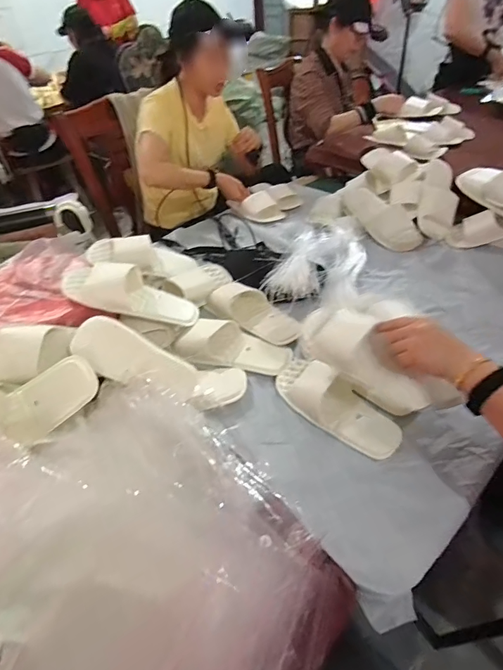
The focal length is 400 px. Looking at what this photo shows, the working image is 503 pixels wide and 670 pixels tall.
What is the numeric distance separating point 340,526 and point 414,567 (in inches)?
4.08

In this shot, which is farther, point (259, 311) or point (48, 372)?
point (259, 311)

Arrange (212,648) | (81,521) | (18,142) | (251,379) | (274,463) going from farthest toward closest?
1. (18,142)
2. (251,379)
3. (274,463)
4. (81,521)
5. (212,648)

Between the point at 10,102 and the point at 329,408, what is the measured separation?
216.1 cm

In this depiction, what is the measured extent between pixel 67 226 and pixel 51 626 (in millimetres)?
1043

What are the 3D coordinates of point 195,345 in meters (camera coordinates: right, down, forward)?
(-0.105, 0.019, 0.769)

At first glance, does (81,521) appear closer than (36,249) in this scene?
Yes

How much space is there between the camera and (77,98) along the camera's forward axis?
2.166 m

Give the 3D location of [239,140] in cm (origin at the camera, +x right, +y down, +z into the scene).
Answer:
(-3.7, -62.1, 125.0)

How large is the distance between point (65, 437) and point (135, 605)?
23.9 cm

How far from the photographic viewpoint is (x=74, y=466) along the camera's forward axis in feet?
1.797

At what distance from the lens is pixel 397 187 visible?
1056mm

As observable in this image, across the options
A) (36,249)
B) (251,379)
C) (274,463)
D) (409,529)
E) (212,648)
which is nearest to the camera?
(212,648)

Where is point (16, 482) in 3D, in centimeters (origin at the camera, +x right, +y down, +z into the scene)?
(-30.3, 19.0, 53.3)

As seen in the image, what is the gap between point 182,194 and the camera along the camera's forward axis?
4.150 ft

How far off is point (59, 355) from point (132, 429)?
226mm

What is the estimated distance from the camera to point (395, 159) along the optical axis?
3.559 feet

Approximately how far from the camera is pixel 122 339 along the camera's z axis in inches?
27.47

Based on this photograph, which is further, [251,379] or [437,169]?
[437,169]

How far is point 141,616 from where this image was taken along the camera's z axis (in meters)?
0.465

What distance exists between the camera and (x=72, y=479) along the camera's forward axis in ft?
1.762

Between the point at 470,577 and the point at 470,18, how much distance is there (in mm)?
1893

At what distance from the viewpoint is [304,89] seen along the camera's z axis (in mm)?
1437
